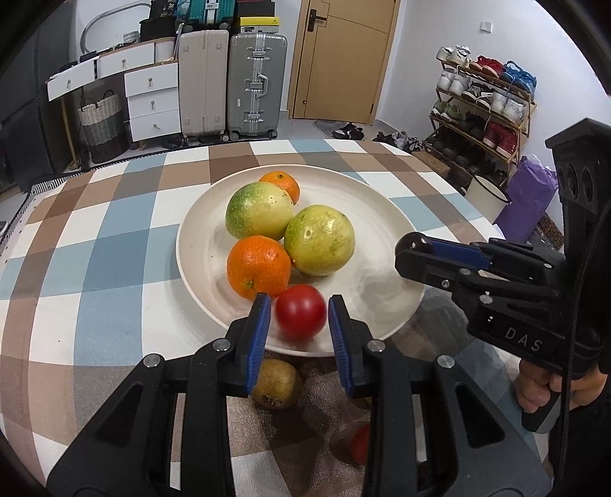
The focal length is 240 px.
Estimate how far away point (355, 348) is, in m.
0.08
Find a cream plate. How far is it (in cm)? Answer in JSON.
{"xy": [191, 245], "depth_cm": 18.8}
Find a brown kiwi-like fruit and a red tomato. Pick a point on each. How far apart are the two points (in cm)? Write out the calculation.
Brown kiwi-like fruit: at (277, 379), depth ≈ 11.4 cm
Red tomato: at (301, 312), depth ≈ 13.4 cm
Difference in the image plane ≈ 3.7 cm
Depth difference = 13.4 - 11.4 = 2.0 cm
Distance = sqrt(difference in the image plane^2 + depth difference^2) = sqrt(3.7^2 + 2.0^2) = 4.2 cm
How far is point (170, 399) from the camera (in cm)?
5.8
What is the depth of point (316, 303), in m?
0.14
